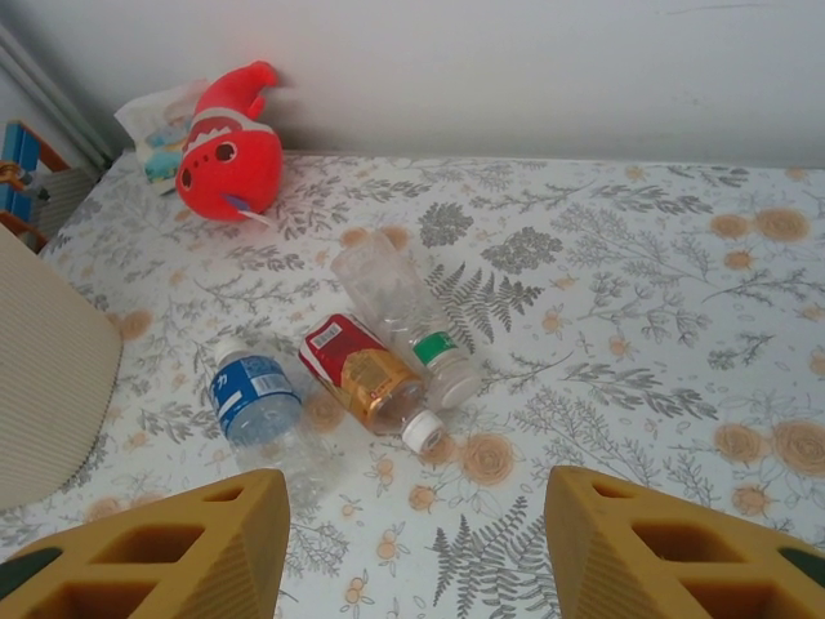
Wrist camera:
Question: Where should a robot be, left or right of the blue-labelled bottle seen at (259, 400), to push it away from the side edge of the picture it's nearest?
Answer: left

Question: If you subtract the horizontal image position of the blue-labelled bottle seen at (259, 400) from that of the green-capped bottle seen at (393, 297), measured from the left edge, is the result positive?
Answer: yes

